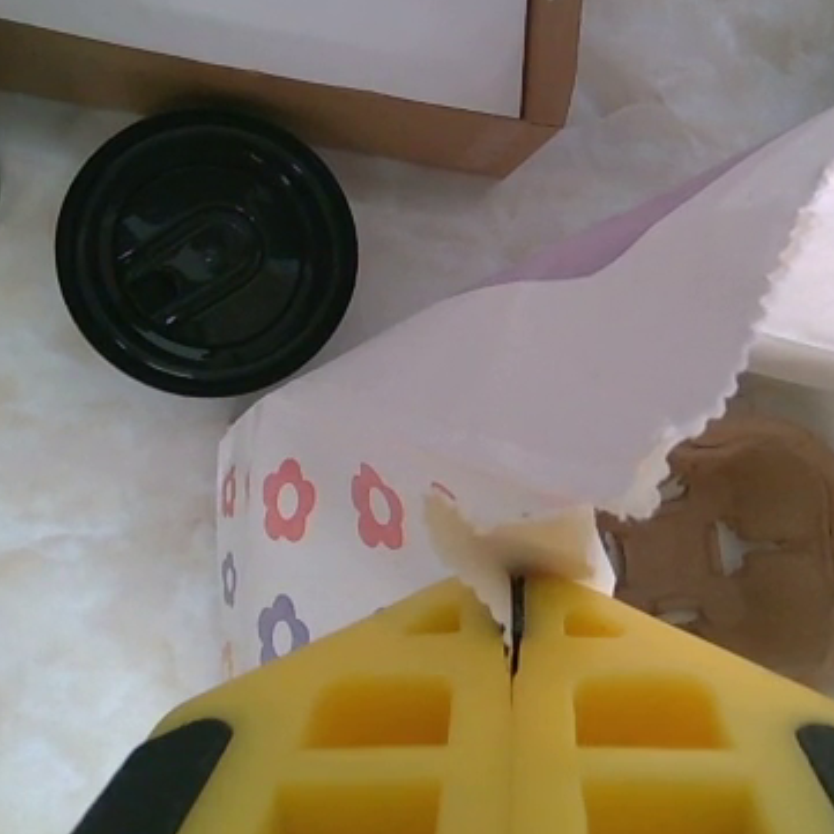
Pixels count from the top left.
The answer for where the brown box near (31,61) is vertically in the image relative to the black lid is up.
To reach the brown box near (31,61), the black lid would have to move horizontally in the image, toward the left.
